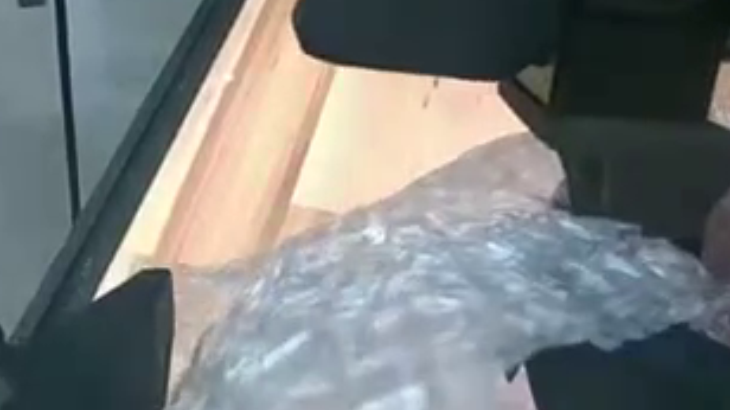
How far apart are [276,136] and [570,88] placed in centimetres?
19.5

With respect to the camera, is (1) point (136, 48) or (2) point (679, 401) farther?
(1) point (136, 48)

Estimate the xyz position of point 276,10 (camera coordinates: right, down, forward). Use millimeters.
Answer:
(-43, -92, 359)

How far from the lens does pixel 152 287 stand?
3.69 inches

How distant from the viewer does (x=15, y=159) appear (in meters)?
1.212

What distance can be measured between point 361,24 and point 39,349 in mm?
65

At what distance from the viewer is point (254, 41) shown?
1.131 feet

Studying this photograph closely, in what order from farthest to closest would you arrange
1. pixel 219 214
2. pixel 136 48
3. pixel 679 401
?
pixel 136 48 → pixel 219 214 → pixel 679 401

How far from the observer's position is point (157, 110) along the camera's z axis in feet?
1.027

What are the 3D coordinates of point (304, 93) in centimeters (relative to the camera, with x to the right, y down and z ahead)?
(-2.6, -4.8, 32.6)

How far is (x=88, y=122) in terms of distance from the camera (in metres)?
1.248

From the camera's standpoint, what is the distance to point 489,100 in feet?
1.088

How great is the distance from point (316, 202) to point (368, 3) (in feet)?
0.595

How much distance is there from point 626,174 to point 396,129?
0.632ft

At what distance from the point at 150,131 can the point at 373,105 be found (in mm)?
93

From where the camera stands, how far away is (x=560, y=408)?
0.322 ft

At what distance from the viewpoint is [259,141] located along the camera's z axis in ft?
1.007

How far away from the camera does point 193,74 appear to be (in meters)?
0.328

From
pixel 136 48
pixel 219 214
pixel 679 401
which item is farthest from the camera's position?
pixel 136 48

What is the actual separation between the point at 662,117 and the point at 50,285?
8.12 inches

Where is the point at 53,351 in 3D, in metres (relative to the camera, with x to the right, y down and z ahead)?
(-0.031, 0.014, 0.073)
